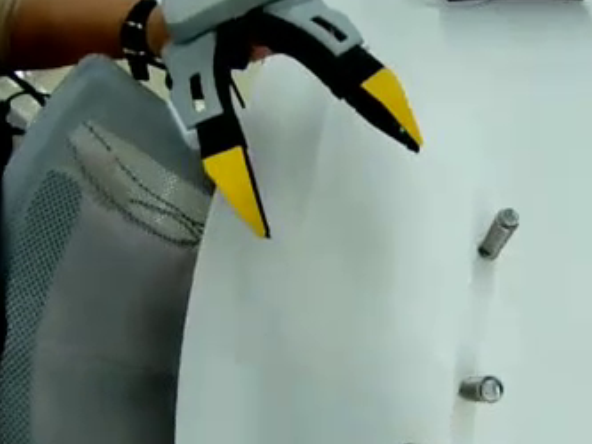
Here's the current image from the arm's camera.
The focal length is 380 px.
Question: Need depth of the spot at (541, 18) from the camera.
Answer: 35.1 cm

Question: What is the depth value of the spot at (166, 269)?
Answer: 35.7 cm

Question: Can you measure the spot at (383, 261) to the spot at (541, 18)?
Answer: 38.6 cm

Question: How far off is the spot at (440, 174) from whoever took this picture?
Answer: 27.8 cm

Question: How much larger is the depth of the spot at (582, 80) than that of the spot at (553, 292)?
Answer: 7.9 cm

Question: Which one is less deep in the scene, the spot at (383, 261) or the spot at (326, 144)?
Answer: the spot at (383, 261)

